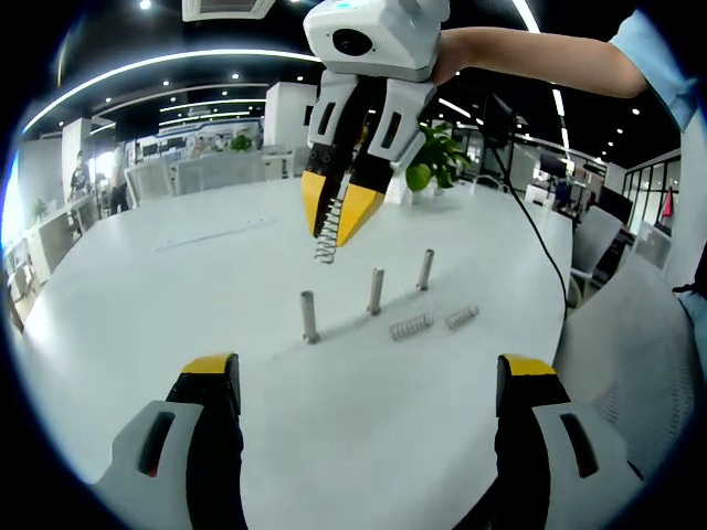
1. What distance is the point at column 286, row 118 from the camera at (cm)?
415.8
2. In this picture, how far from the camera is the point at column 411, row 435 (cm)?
13.6
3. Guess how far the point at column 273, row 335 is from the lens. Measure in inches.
8.7
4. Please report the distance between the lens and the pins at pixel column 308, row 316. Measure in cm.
19.7
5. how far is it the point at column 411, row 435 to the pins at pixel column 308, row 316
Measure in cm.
13.3
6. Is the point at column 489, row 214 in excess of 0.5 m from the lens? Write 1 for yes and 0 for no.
1
